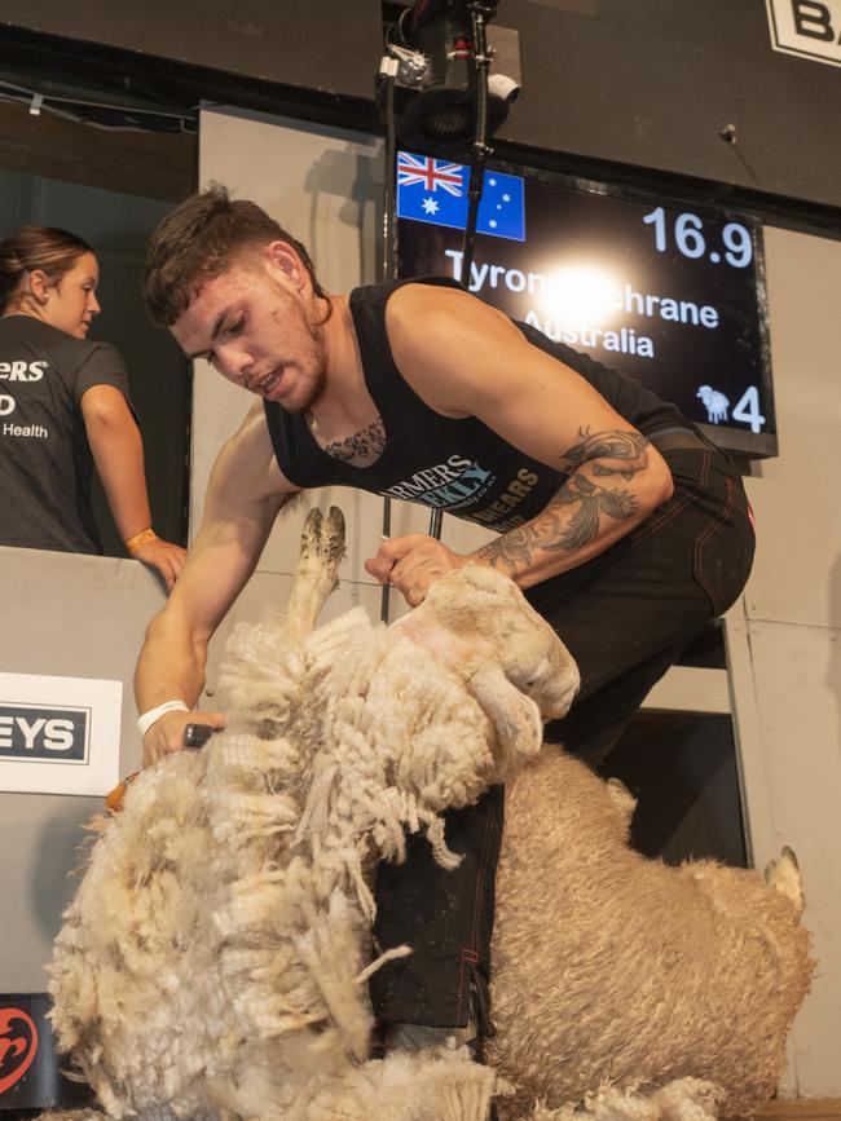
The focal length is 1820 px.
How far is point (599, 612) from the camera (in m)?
2.316
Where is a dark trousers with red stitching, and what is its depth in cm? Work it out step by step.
Location: (619, 676)
Endpoints: (386, 1023), (727, 459)
Size in the image = √((727 − 386)² + (1023 − 459)²) = 659 px
Actual size ≈ 84.3 cm
Distance from the camera = focal length × actual size ÷ size in the image = 1820 × 84.3 ÷ 659 = 232.8 cm
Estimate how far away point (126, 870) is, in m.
1.983
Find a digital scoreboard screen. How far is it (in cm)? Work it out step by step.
Location: (611, 281)
Endpoints: (396, 172), (769, 363)
Size in the image = √((769 − 396)² + (363 − 172)²) = 419 px
Actual size ≈ 89.0 cm
Distance from the camera = focal length × actual size ÷ size in the image = 1820 × 89.0 ÷ 419 = 386.6 cm
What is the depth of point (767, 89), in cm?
431.8
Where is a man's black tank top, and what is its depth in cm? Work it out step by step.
Location: (440, 440)
Endpoints: (269, 428), (677, 420)
Size in the image = √((677 − 269)² + (428 − 420)²) = 408 px
Actual size ≈ 56.0 cm
Distance from the camera = focal length × actual size ÷ size in the image = 1820 × 56.0 ÷ 408 = 249.8 cm
